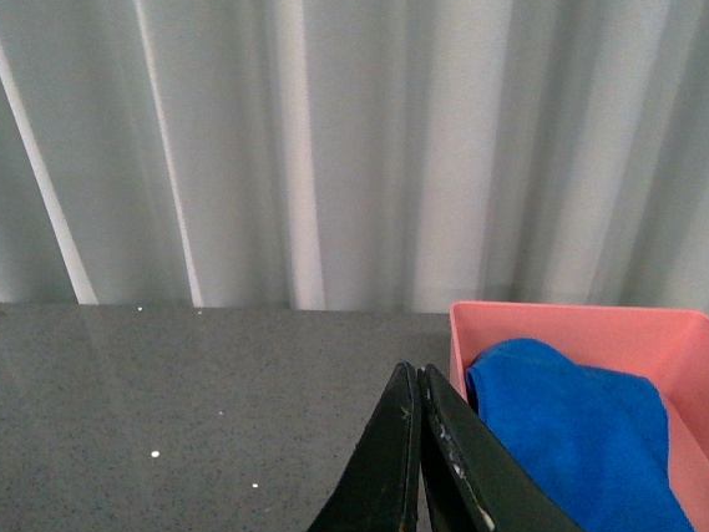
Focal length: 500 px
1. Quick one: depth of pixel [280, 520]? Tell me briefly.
Depth: 39.6 centimetres.
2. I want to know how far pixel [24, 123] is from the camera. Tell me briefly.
Maybe 54.1 centimetres.
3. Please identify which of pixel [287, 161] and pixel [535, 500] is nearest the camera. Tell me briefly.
Pixel [535, 500], by the look of it.
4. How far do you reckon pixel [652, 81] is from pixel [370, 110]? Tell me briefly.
Just about 28.5 centimetres.
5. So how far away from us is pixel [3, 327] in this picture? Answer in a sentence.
I'd estimate 64.3 centimetres.
